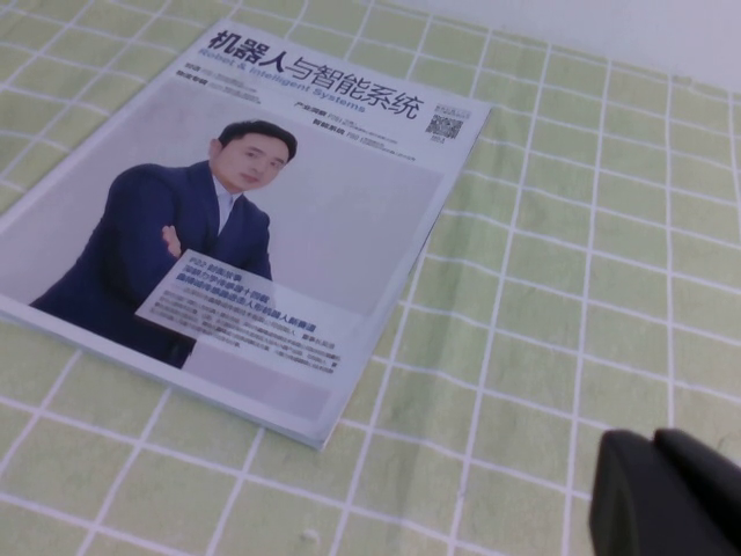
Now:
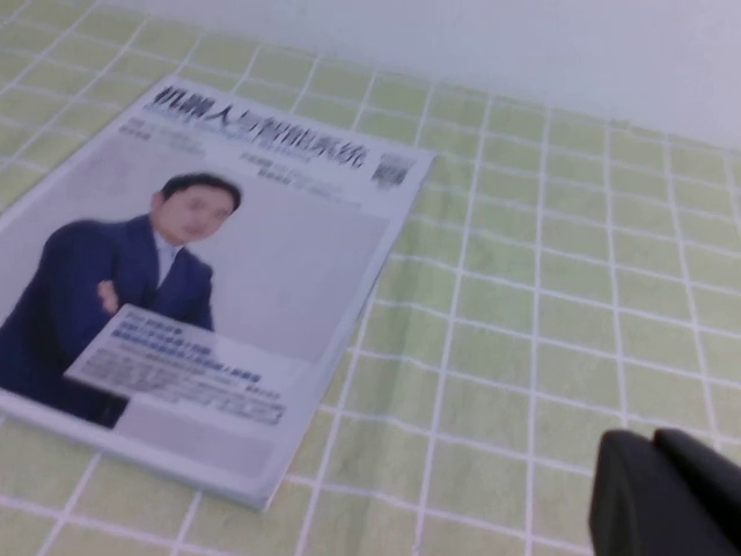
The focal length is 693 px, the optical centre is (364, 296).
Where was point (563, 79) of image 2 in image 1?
[626, 31]
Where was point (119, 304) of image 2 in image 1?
[182, 249]
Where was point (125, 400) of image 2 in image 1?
[192, 341]
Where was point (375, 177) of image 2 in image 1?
[430, 129]
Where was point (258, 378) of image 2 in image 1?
[314, 327]
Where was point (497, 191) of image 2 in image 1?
[552, 147]
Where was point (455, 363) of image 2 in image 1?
[504, 321]
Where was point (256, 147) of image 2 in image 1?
[310, 95]
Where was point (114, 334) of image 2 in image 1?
[178, 278]
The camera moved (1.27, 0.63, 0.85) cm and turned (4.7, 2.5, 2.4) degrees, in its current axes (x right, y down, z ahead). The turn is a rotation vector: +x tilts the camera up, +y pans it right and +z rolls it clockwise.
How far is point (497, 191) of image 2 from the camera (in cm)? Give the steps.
Same point in image 1: (552, 147)
Lens distortion: small
Corrected for the turn = (552, 147) rotated by (-4.7, -2.5, -2.4) degrees = (512, 200)
Parallax in x = 512 - 497 = 15 px
Pixels from centre = 512 - 364 = 148 px
Depth = (focal length * move right - pixels from centre * move ahead) / parallax = (693 * 1.27 - 148 * 0.85) / 15 = (880.11 - 125.8) / 15 = 754.31 / 15 = 50.3 cm
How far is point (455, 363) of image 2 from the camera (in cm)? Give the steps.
Same point in image 1: (504, 321)
Lens distortion: small
Corrected for the turn = (504, 321) rotated by (-4.7, -2.5, -2.4) degrees = (476, 373)
Parallax in x = 476 - 455 = 21 px
Pixels from centre = 476 - 364 = 112 px
Depth = (focal length * move right - pixels from centre * move ahead) / parallax = (693 * 1.27 - 112 * 0.85) / 21 = (880.11 - 95.2) / 21 = 784.91 / 21 = 37.4 cm
